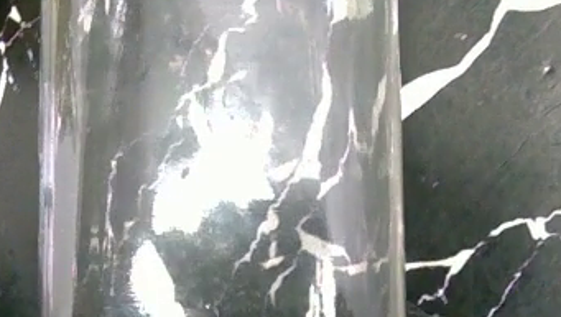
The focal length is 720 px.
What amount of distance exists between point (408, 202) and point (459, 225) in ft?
0.04

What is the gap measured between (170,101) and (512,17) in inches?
3.76

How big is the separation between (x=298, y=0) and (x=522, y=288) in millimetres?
94

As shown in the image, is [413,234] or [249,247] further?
[413,234]

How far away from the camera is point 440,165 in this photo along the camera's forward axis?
0.555 ft

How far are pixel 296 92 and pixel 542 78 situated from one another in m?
0.08

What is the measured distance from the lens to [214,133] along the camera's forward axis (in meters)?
0.10

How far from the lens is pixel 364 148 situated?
0.11 meters

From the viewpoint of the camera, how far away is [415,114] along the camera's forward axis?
172 millimetres

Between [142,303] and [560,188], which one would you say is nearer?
[142,303]

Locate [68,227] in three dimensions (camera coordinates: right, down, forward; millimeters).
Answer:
(-32, 10, 106)

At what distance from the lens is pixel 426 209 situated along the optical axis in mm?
170

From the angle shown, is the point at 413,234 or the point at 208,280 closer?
the point at 208,280

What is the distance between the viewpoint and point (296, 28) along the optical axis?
104mm

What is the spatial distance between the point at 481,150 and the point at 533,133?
1.2 centimetres

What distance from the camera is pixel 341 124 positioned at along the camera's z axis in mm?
105

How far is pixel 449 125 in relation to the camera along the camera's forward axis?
16.9 cm

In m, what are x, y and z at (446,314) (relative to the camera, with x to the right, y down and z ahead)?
(0.040, 0.037, 0.167)

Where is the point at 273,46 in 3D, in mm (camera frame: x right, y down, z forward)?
(-1, -16, 103)

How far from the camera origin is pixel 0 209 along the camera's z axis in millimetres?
215

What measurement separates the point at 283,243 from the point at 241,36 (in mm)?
30
